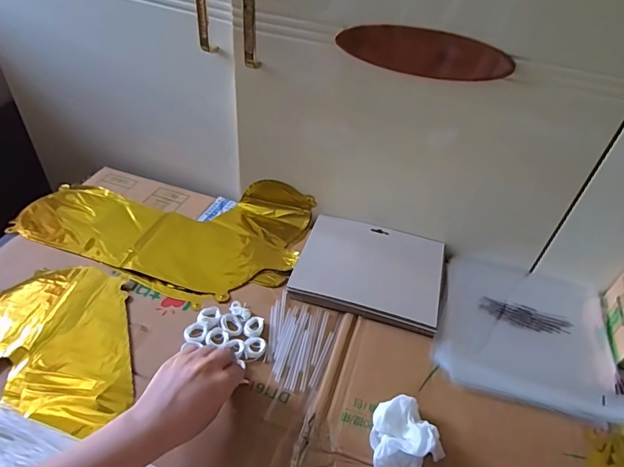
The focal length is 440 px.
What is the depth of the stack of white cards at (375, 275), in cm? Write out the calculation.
Edges: (300, 252), (441, 290)
Actual size ≈ 20.2 cm
Size in pixels = sqrt((441 - 300)^2 + (290 - 252)^2) = 146 px
Depth = focal length * actual size / size in pixels = 440 * 20.2 / 146 = 60.9 cm
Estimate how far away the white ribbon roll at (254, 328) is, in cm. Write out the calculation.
Edges: (253, 316), (253, 337)
Actual size ≈ 2.5 cm
Size in pixels = 337 - 316 = 21 px
Depth = focal length * actual size / size in pixels = 440 * 2.5 / 21 = 52.4 cm
